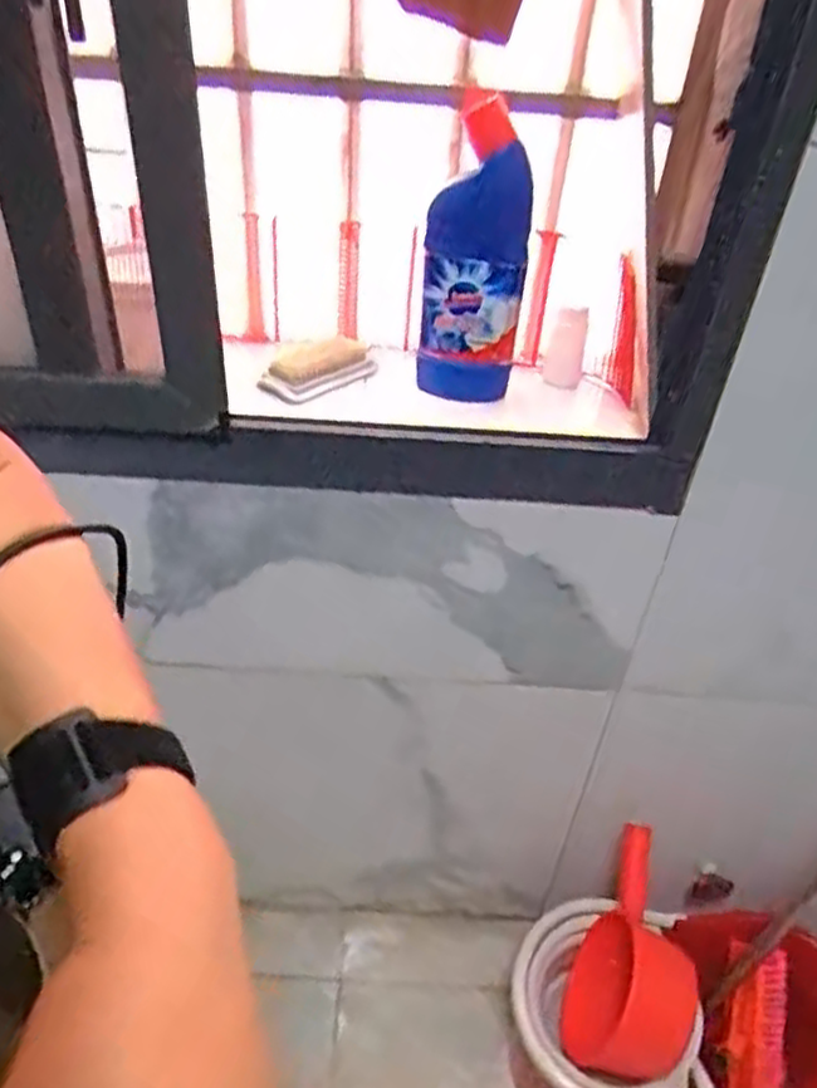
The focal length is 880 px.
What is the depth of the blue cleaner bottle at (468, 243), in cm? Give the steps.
Opposite edges: (492, 91), (460, 402)
True span ≈ 29.9 cm
Apparent span = sqrt((492 - 460)^2 + (402 - 91)^2) = 313 px
Distance from the camera = focal length * true span / apparent span = 880 * 29.9 / 313 = 84.1 cm
